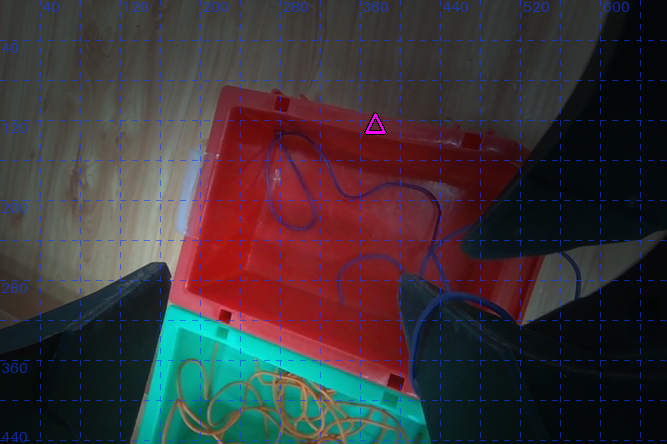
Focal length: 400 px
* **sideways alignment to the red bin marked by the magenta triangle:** right 1.6 in
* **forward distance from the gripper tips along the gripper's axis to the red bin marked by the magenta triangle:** 2.9 in
